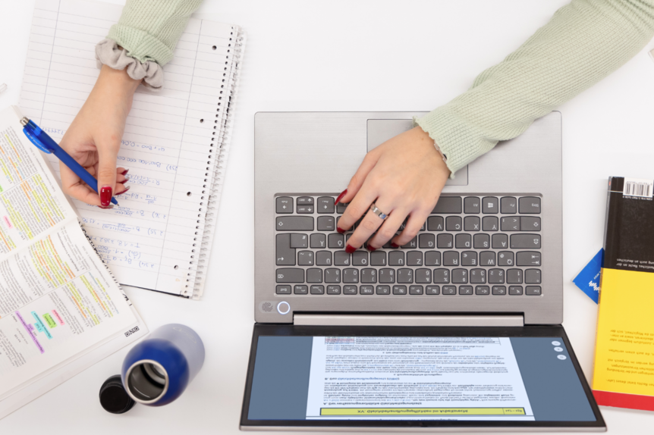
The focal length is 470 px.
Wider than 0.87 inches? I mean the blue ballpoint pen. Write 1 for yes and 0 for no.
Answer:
0
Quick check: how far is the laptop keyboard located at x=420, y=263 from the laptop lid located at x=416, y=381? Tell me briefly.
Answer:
Somewhere around 4.7 inches.
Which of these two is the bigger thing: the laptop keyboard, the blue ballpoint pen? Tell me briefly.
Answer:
The laptop keyboard is physically larger.
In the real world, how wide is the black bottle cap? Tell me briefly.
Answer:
1.5 inches, roughly.
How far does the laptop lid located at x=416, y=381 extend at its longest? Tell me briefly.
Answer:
Around 12.7 inches, longest side.
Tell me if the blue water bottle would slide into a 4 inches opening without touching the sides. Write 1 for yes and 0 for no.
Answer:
1
